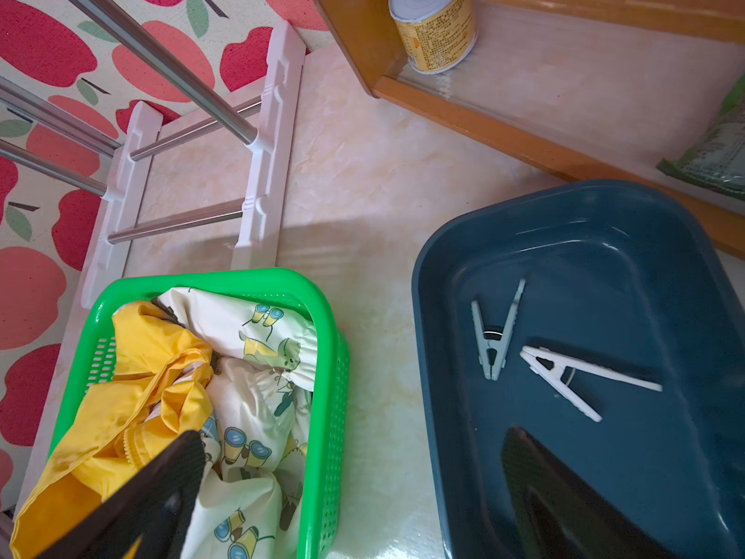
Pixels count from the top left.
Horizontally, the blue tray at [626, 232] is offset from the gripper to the right.
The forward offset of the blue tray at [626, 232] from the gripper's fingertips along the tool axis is 15.0 cm.
